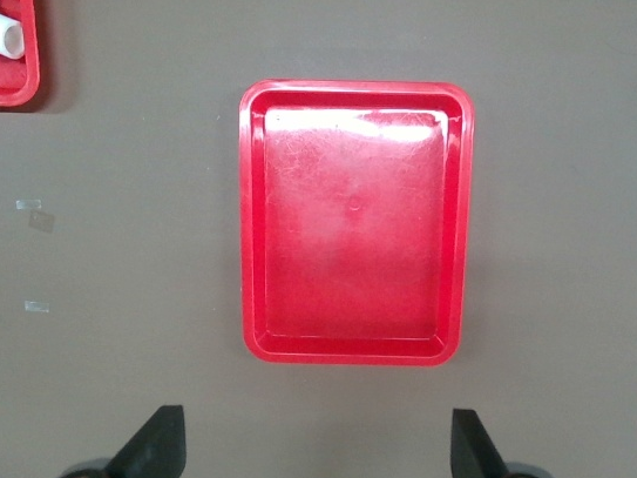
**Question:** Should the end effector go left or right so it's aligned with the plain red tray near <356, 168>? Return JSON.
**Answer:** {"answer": "right"}

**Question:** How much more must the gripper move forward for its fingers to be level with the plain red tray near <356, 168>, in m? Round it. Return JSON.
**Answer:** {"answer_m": 0.40}

